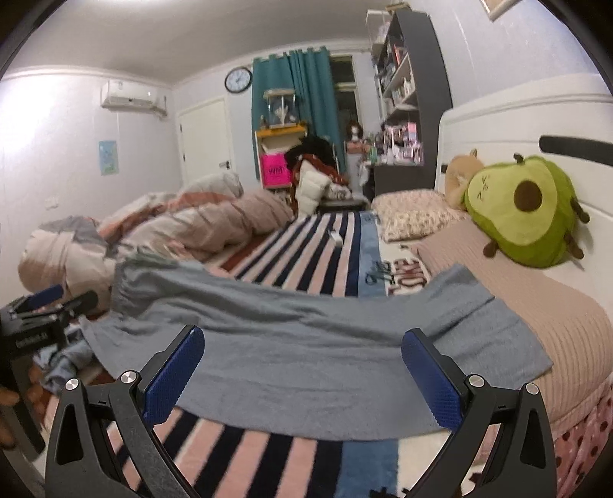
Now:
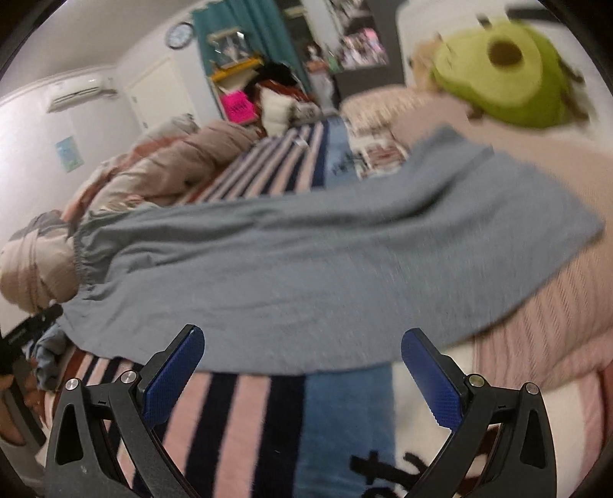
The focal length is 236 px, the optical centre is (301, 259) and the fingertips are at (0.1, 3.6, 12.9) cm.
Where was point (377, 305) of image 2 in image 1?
[394, 403]
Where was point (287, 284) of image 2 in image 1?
[330, 379]
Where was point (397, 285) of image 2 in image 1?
[409, 392]
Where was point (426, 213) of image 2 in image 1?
[438, 341]
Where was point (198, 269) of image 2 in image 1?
[250, 346]
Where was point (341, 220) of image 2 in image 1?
[374, 336]
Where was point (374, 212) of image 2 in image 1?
[399, 335]
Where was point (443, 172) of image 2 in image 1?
[454, 311]
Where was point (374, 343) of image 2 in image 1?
[389, 426]
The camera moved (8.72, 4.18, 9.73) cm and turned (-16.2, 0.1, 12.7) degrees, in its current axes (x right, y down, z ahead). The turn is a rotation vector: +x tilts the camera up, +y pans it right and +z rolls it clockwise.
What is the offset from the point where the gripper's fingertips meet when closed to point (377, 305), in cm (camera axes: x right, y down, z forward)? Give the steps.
Match in image 1: (394, 403)
Lens distortion: too large to triangulate
Depth ~ 20.1 cm
Right of the camera ~ 6.8 cm
Down from the camera ~ 4.1 cm
Offset = (right, down, depth) - fingertips = (6.8, 4.1, 20.1) - (0.1, 3.6, 12.9) = (6.7, 0.5, 7.2) cm
Would closing now pinch that exact spot? no
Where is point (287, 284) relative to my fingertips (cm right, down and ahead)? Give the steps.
Match in image 1: (330, 379)
Lens distortion: too large to triangulate
Depth ~ 26.1 cm
Right of the camera = (x - centre x) * depth / focal length = (287 - 301) * 26.1 / 236 = -1.5 cm
Down from the camera = (y - centre y) * depth / focal length = (284 - 259) * 26.1 / 236 = 2.8 cm
Offset = (right, down, depth) - fingertips = (-1.5, 2.8, 26.1) - (0.1, 3.6, 12.9) = (-1.6, -0.8, 13.2) cm
Would closing now pinch that exact spot? no
